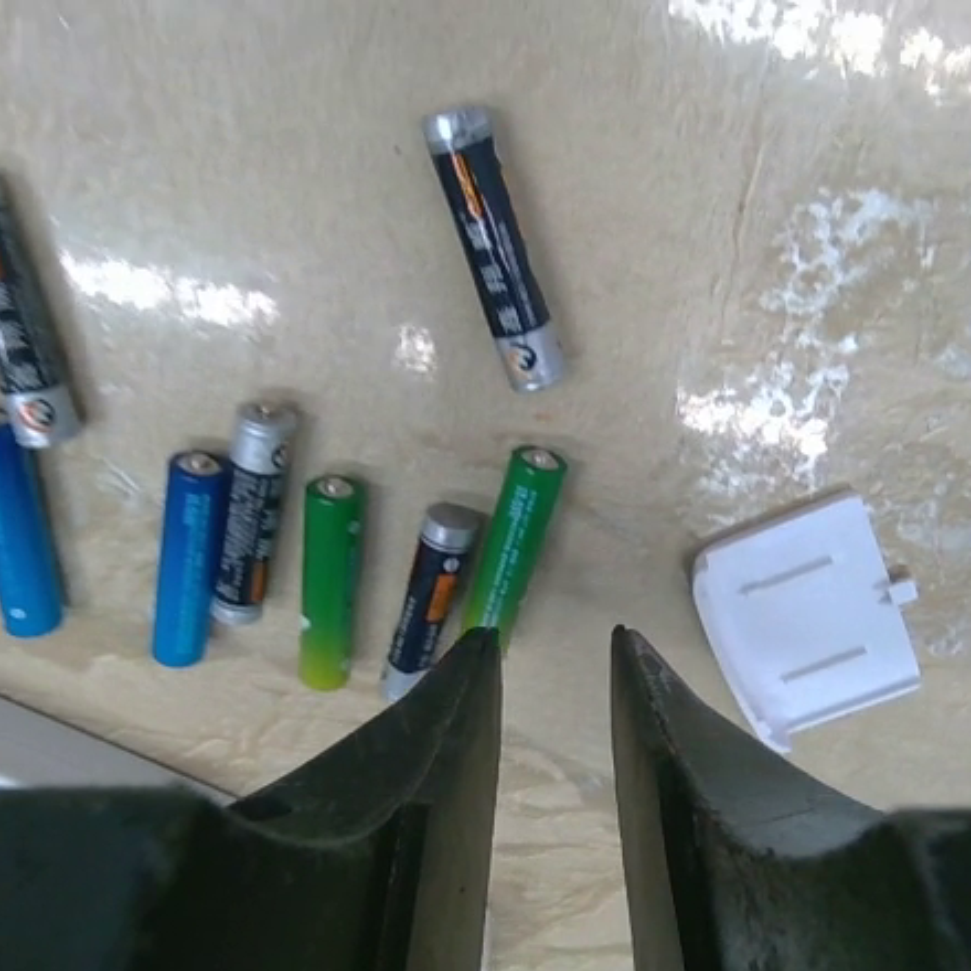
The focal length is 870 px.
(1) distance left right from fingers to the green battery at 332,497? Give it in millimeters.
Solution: 38 mm left
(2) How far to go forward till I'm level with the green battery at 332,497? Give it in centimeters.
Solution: around 1.9 cm
